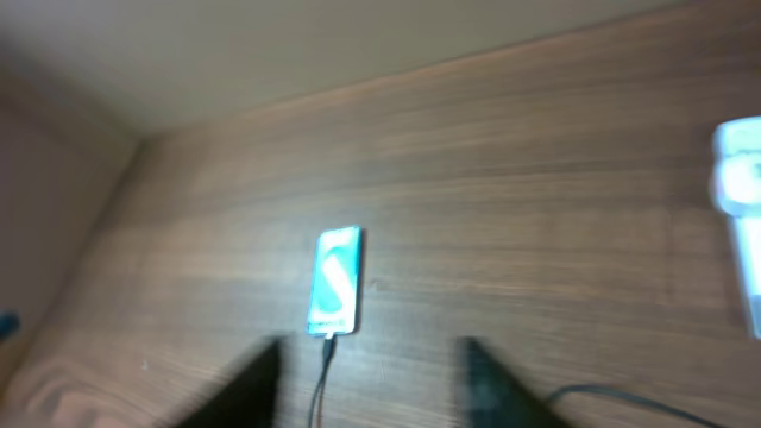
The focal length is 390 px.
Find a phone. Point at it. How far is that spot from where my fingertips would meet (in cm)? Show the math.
Where the fingertips would meet: at (375, 354), depth ≈ 9.5 cm
Phone: at (334, 302), depth ≈ 50.0 cm
Ahead = object depth - fingertip depth = 50.0 - 9.5 = 40.5 cm
Right of the fingertips ≈ -5.4 cm
Down from the fingertips ≈ 8.1 cm
Straight-line distance = sqrt(ahead^2 + right^2 + down^2) = sqrt(40.5^2 + (-5.4)^2 + 8.1^2) = 41.7 cm
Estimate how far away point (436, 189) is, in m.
0.52
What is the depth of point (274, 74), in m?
0.73
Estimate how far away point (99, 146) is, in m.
0.94
